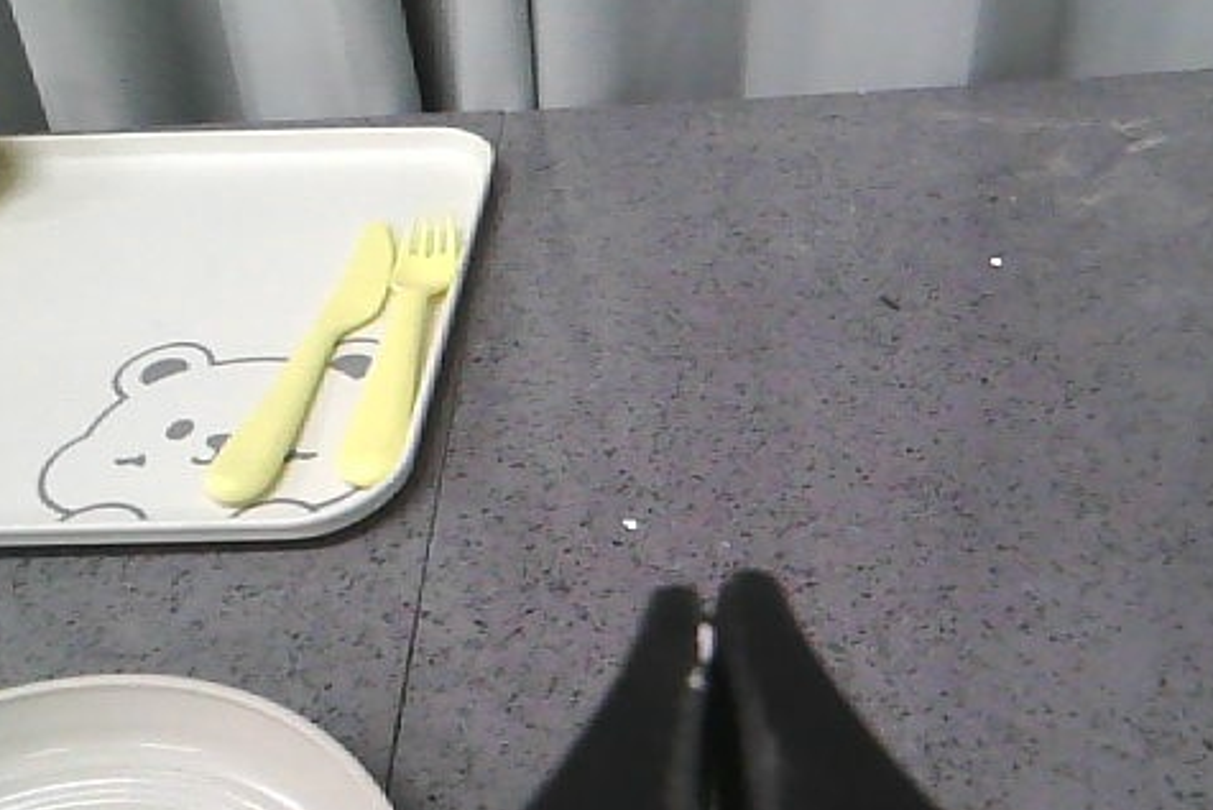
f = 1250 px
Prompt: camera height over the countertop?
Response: 287 millimetres

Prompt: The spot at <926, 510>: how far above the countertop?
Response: 0 millimetres

